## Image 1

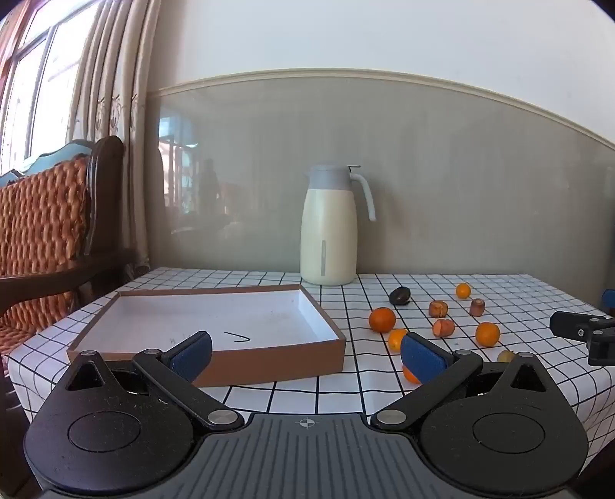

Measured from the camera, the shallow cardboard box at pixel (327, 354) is thirty-one centimetres away.
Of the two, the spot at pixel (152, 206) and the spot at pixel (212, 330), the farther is the spot at pixel (152, 206).
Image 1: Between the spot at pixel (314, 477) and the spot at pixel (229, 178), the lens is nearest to the spot at pixel (314, 477).
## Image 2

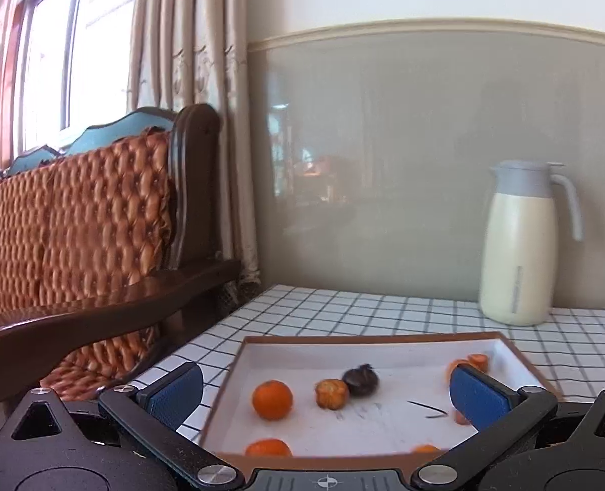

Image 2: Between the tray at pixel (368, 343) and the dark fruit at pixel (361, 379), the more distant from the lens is the tray.
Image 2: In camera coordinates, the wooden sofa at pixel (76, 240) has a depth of eighty centimetres.
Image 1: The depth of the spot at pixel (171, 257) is eighty centimetres.
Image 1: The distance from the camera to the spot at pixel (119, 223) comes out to seventy-one centimetres.
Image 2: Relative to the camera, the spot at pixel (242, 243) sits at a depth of eighty-two centimetres.
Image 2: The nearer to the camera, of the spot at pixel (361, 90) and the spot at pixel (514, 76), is the spot at pixel (514, 76).
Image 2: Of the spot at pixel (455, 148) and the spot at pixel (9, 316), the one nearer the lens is the spot at pixel (9, 316).
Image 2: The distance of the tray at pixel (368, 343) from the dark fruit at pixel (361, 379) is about seven centimetres.
